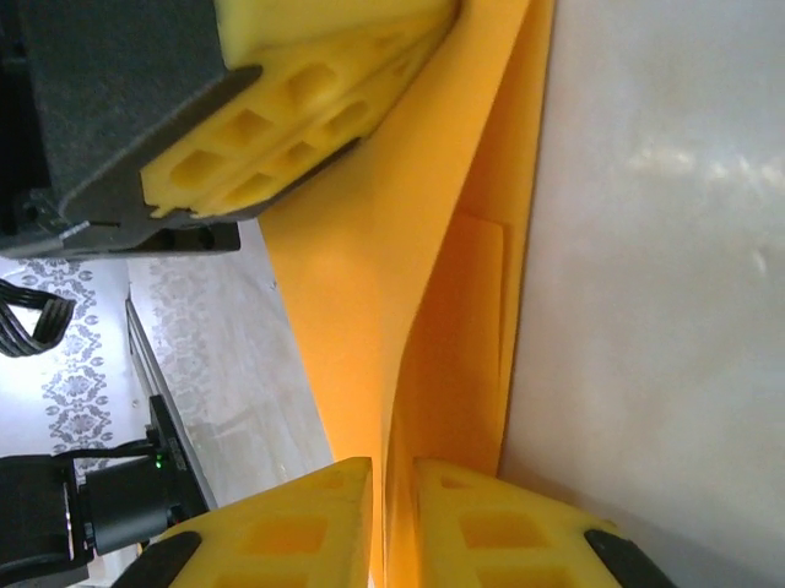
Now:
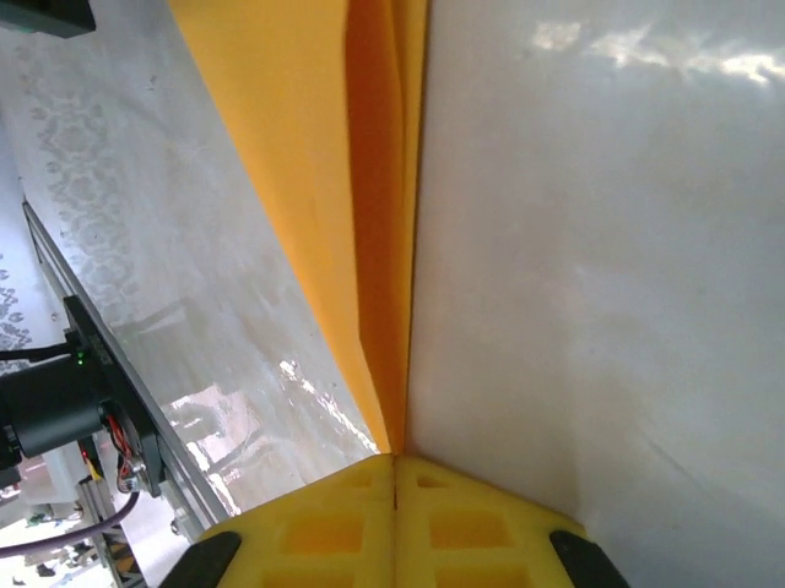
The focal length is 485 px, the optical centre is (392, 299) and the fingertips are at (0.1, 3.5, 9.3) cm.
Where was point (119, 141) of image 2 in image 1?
[211, 291]
